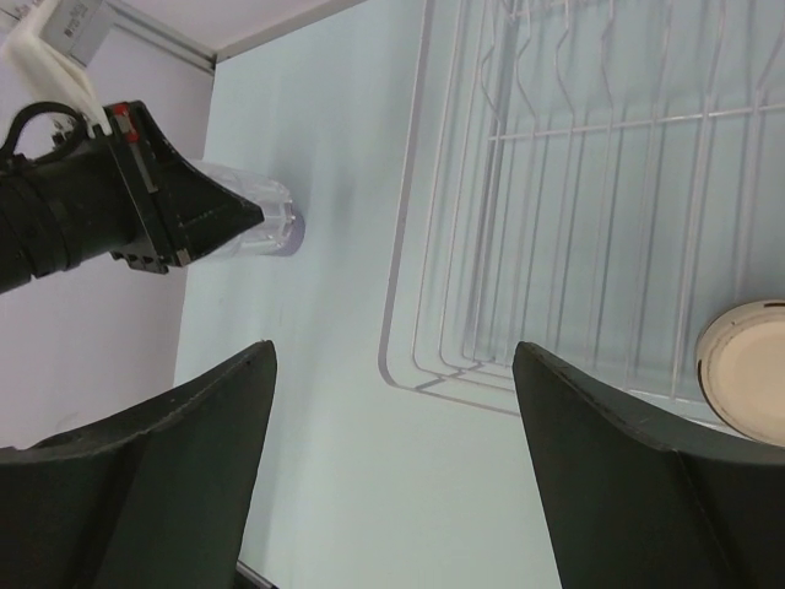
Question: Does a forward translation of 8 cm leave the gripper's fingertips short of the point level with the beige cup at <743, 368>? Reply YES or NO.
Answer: NO

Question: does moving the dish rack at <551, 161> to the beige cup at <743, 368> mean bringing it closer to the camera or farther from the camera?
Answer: closer

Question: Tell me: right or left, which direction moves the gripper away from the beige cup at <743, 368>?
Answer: left

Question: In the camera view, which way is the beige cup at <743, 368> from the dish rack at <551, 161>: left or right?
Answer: right

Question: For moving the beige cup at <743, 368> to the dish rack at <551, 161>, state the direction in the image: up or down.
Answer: up

